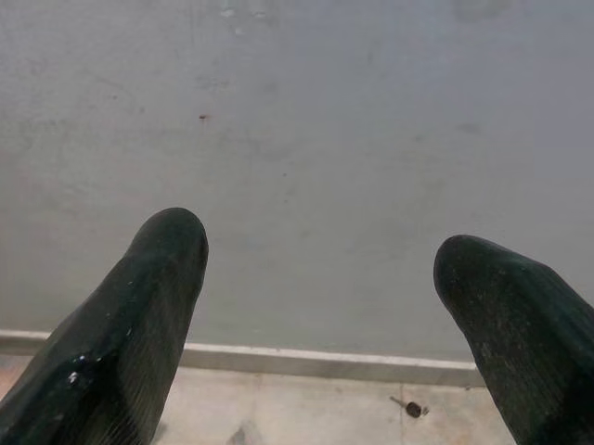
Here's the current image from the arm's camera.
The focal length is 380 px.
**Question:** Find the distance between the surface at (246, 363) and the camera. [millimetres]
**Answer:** 891 millimetres

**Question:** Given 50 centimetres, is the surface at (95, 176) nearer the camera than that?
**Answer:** No

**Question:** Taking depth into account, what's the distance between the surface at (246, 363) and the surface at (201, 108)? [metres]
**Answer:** 0.603 metres

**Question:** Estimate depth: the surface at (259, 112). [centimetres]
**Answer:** 56.6 centimetres

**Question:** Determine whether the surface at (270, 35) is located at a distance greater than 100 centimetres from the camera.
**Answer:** No

